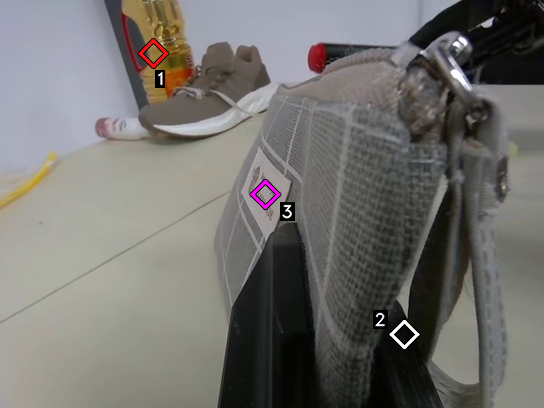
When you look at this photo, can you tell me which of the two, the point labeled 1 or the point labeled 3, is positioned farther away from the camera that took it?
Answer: The point labeled 1
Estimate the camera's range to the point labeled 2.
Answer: 2.5 inches
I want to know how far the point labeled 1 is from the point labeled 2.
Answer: 24.0 inches
